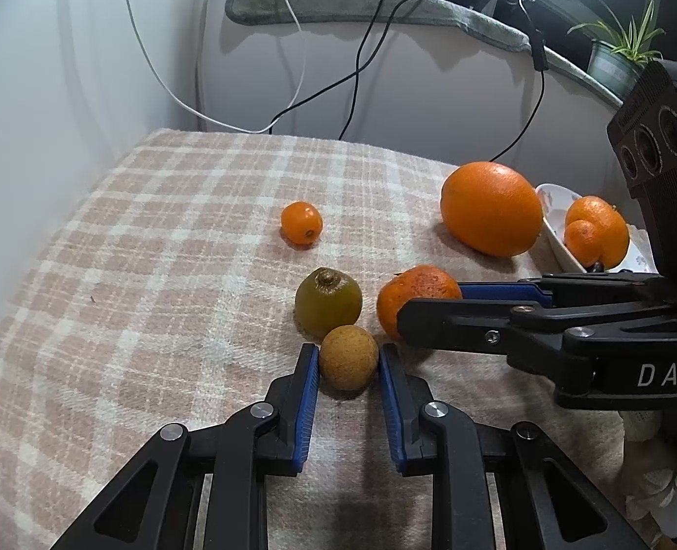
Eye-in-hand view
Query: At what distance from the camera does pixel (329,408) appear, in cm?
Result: 11.7
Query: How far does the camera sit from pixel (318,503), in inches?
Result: 3.5
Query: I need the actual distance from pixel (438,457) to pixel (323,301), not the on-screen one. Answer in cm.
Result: 8.1
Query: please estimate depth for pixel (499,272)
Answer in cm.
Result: 19.3
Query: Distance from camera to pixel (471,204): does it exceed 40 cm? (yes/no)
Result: no
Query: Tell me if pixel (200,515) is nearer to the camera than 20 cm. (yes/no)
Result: yes
